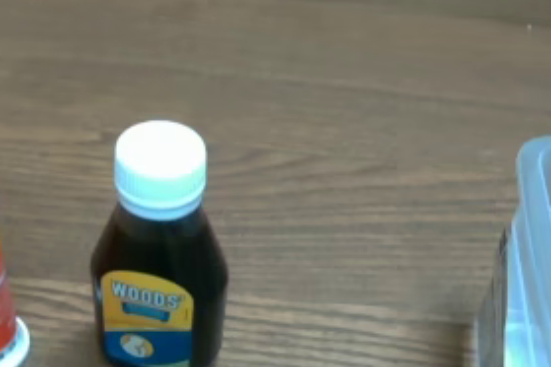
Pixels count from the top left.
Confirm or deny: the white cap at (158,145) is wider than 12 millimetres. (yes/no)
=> Yes.
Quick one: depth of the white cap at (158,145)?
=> Somewhere near 208 millimetres.
